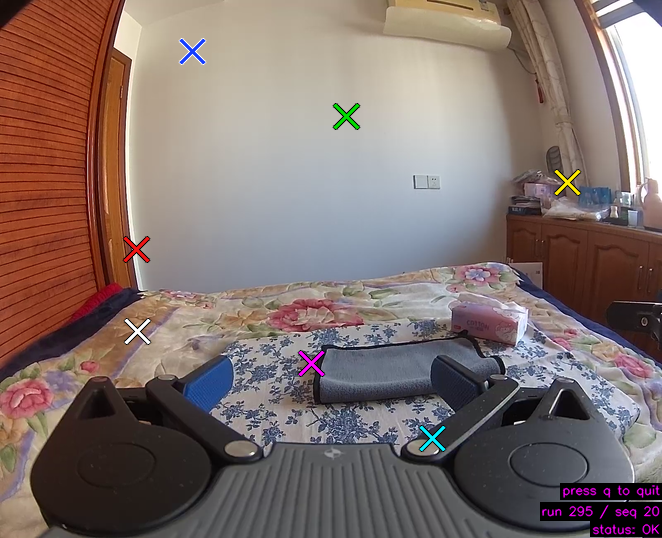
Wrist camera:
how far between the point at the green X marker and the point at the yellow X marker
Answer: 1.45 m
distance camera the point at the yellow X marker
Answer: 1.43 m
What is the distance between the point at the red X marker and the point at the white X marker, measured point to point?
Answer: 1.45 m
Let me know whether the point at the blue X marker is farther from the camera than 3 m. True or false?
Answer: false
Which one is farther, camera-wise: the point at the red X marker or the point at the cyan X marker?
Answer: the point at the red X marker
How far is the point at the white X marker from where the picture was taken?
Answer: 0.68 m
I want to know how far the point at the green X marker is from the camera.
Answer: 1.67 m
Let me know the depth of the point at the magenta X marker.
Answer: 0.56 m
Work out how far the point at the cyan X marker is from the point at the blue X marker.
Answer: 2.37 m
